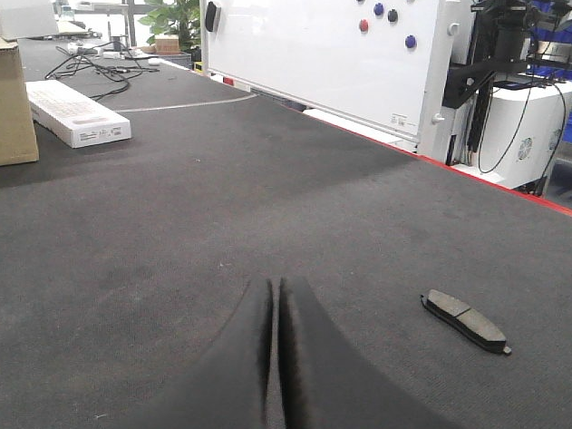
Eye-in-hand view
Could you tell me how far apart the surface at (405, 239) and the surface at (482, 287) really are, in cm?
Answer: About 13.7 centimeters.
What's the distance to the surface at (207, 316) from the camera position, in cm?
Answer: About 52.3 centimeters.
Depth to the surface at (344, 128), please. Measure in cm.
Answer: About 125.2 centimeters.
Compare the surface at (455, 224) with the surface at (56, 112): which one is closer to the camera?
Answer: The surface at (455, 224).
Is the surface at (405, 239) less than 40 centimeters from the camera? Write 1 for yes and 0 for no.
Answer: 0
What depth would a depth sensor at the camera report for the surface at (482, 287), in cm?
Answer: About 60.4 centimeters.
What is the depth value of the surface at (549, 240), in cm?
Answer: About 72.8 centimeters.
